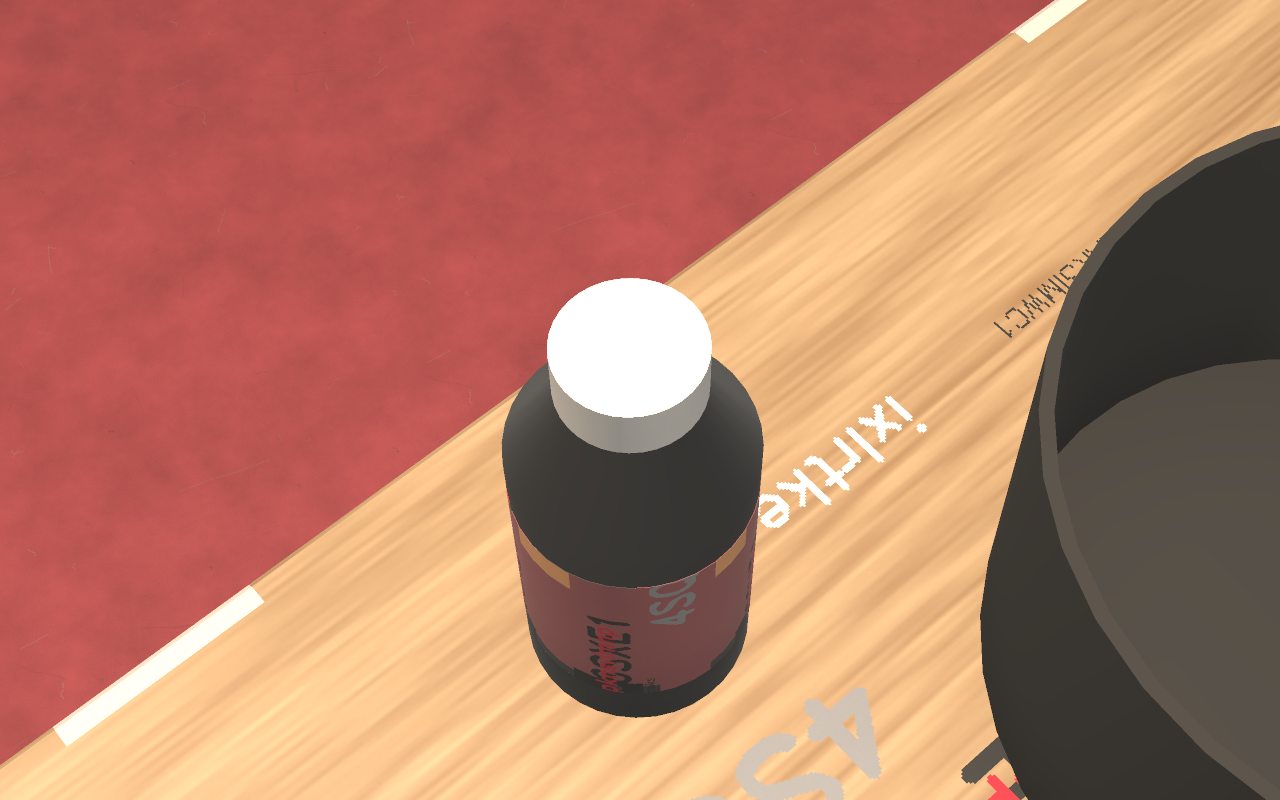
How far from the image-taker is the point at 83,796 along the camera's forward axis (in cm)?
41.6

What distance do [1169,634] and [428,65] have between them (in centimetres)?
116.7

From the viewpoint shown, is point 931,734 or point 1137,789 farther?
point 931,734

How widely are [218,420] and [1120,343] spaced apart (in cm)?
100.2

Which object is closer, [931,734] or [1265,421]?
[931,734]

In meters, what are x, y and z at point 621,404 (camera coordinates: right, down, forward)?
(-0.003, 0.001, 0.330)

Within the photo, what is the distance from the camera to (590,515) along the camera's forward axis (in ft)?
1.15

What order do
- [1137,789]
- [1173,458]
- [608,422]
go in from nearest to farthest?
[608,422], [1137,789], [1173,458]

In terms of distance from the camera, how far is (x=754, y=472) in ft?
1.19

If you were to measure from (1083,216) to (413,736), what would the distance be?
0.22 metres

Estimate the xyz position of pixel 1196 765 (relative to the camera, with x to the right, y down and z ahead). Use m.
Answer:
(0.098, 0.064, 0.324)

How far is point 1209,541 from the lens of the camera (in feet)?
1.44

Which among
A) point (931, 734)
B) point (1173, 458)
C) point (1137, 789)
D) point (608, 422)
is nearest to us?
point (608, 422)

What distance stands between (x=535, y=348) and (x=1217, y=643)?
96.9cm

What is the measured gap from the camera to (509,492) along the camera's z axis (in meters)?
0.36

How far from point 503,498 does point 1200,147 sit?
0.706 ft

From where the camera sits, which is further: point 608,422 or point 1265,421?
point 1265,421

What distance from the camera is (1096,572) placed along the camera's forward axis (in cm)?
43.6

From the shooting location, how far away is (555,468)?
0.35m

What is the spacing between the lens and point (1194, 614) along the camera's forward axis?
1.412ft

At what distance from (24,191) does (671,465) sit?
4.002 ft

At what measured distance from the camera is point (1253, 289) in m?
0.44

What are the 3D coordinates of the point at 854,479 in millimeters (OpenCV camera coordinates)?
(53, 20, 455)
